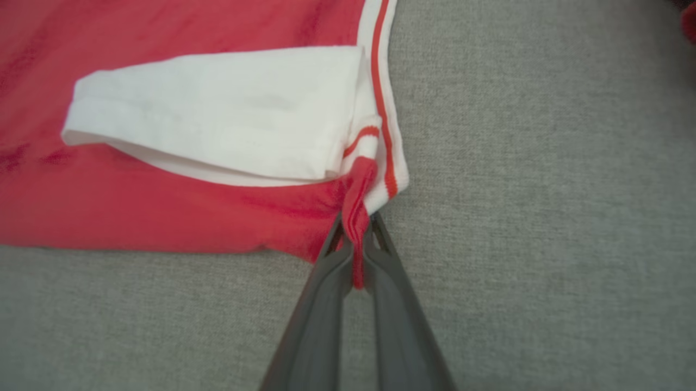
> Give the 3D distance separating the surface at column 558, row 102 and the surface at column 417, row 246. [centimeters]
9
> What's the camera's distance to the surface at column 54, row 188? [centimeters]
13
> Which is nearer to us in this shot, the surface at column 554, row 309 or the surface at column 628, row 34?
surface at column 554, row 309
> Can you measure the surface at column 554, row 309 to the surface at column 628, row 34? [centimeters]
14
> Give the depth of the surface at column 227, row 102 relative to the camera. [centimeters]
11
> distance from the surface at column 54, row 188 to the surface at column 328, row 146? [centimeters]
15
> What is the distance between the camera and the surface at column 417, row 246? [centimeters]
10
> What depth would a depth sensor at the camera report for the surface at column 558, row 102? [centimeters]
12
